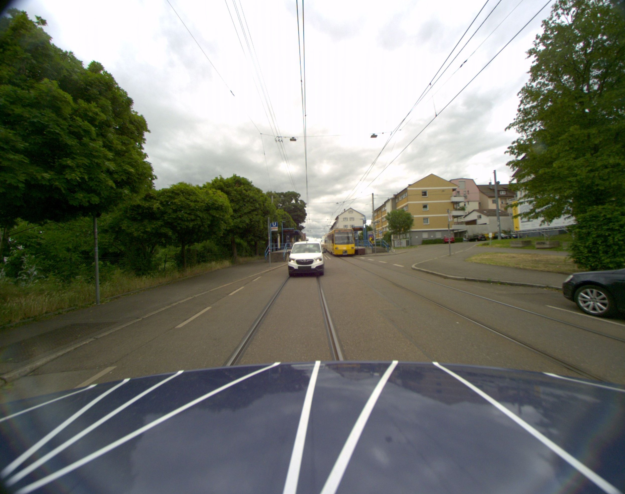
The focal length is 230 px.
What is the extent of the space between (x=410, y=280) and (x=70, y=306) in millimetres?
11601

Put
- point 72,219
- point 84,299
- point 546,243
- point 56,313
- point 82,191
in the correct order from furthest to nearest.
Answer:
1. point 546,243
2. point 84,299
3. point 56,313
4. point 72,219
5. point 82,191

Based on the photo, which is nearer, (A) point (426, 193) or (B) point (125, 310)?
(B) point (125, 310)

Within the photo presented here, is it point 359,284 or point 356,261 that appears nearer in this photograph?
point 359,284

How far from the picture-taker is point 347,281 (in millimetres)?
10469

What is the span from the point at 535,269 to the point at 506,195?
7047 centimetres

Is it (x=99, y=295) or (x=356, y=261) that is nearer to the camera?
(x=99, y=295)

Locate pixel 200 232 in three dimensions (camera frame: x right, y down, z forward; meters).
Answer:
(-5.19, -0.68, 10.82)

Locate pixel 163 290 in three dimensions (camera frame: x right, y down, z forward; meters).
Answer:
(-6.00, 1.75, 9.42)

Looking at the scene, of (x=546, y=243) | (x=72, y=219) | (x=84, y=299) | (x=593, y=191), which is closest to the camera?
(x=72, y=219)

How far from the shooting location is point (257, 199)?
58.8ft

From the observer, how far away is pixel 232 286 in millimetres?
9898

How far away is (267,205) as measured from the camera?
19812 mm

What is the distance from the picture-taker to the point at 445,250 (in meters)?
26.0

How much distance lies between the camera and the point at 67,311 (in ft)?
20.8

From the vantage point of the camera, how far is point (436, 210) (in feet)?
146

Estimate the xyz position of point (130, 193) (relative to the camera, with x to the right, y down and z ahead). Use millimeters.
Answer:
(-4266, -1252, 5496)

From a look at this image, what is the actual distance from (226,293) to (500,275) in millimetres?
11526

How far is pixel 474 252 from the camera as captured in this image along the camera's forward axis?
22.4 m

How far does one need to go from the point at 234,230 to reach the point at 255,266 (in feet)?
10.9

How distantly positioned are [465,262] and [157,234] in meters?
17.0

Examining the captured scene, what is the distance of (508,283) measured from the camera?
8.34 m

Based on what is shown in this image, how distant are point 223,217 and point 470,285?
11.0 metres
